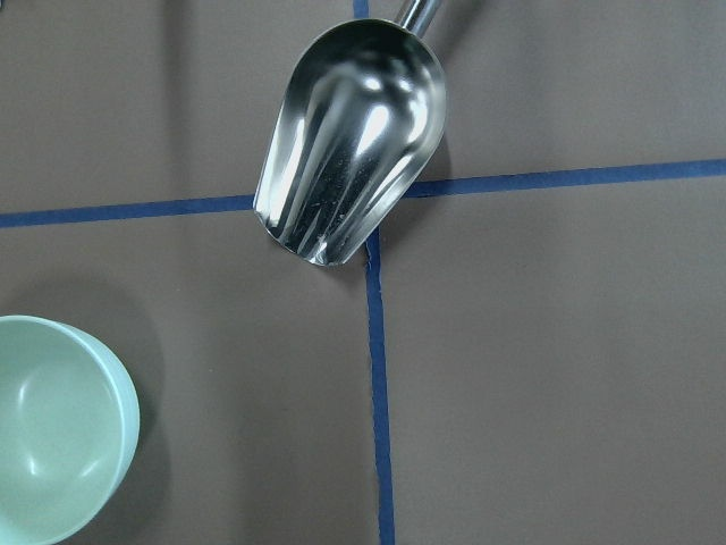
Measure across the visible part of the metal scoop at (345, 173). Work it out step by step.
Real size ~ 14.9 cm
Edges: (318, 264), (391, 22)
Size in the image = sqrt((391 - 318)**2 + (264 - 22)**2) = 253 px
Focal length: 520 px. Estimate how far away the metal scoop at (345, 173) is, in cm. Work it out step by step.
Distance from the camera = focal length * real size / size in the image = 520 * 14.9 / 253 = 30.6 cm
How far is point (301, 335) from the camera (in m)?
0.346
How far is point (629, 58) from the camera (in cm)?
32.7
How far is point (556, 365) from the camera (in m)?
0.326
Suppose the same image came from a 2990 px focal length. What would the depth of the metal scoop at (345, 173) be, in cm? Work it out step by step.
Distance from the camera = focal length * real size / size in the image = 2990 * 14.9 / 253 = 176.1 cm
